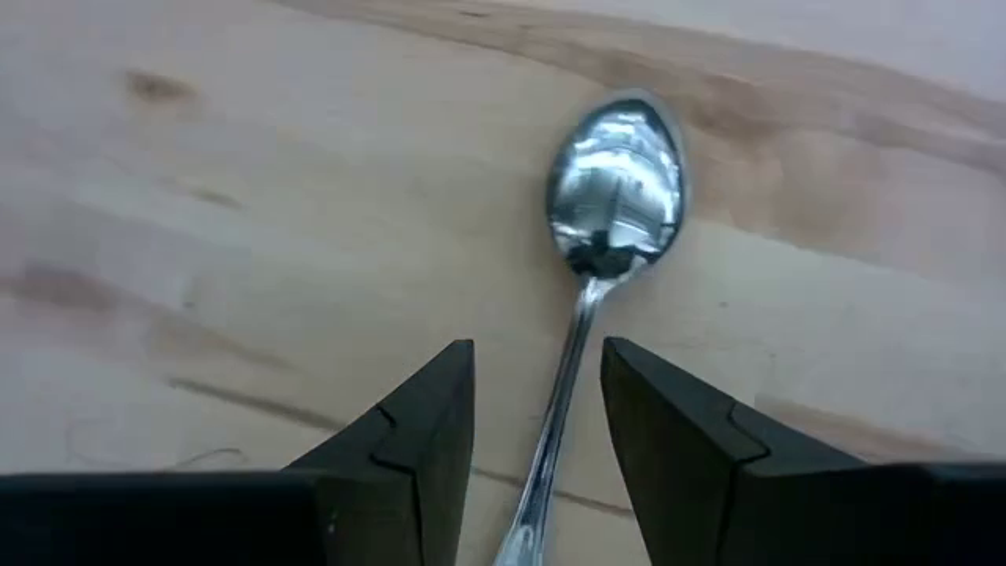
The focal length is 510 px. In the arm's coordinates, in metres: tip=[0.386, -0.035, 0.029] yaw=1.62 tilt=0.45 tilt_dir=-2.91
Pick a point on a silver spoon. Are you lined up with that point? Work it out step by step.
Silver spoon: pixel (616, 203)
Where the gripper would land: (549, 355)
Gap right in the picture: about 0.019 m
Gap up in the picture: about 0.043 m
Picture right, in the arm's axes = (cos(yaw), sin(yaw)) = (cos(1.62), sin(1.62)) = (-0.049, 0.999)
Picture up, in the arm's axes = (-sin(yaw), cos(yaw)) = (-0.999, -0.049)
Move = gap right * picture right + gap up * picture up = 0.019 * (-0.049, 0.999) + 0.043 * (-0.999, -0.049) = (-0.044, 0.017) m
New position = tip + move = (0.386, -0.035) + (-0.044, 0.017) = (0.342, -0.018) m
Length of the move = sqrt((-0.044)^2 + 0.017^2) = 0.047 m
Lined up (within 0.02 m)? 0.047 >= 0.02, so no
